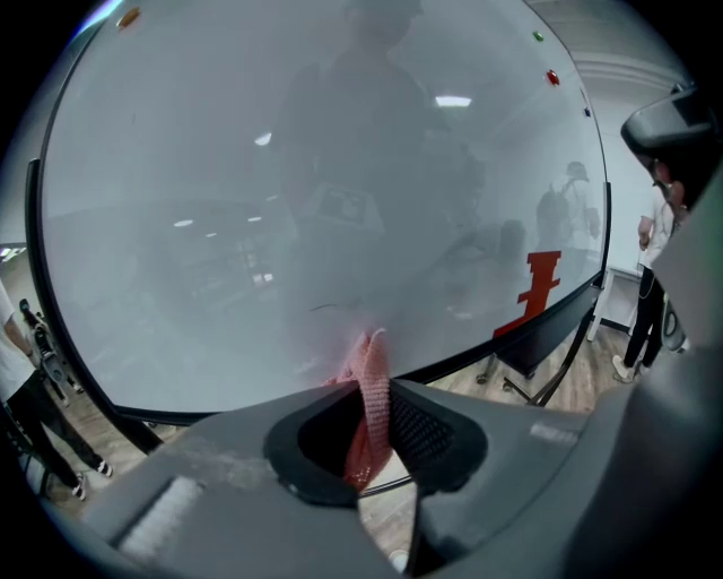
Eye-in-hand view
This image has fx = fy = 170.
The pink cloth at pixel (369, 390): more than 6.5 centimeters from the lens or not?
yes
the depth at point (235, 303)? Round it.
approximately 10 centimeters
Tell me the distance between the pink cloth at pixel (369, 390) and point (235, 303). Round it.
approximately 10 centimeters
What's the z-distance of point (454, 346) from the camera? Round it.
approximately 15 centimeters
